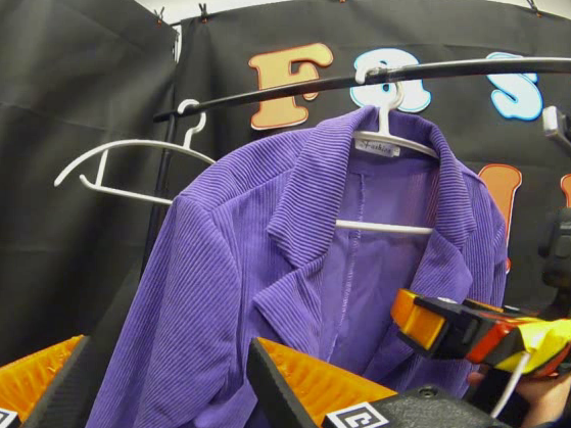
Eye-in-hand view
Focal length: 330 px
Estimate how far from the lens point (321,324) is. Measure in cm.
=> 28.0 cm
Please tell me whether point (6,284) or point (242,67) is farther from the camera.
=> point (242,67)
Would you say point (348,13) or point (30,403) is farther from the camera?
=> point (348,13)
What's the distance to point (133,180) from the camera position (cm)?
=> 93.1 cm
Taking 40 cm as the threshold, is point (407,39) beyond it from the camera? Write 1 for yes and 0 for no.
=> 1
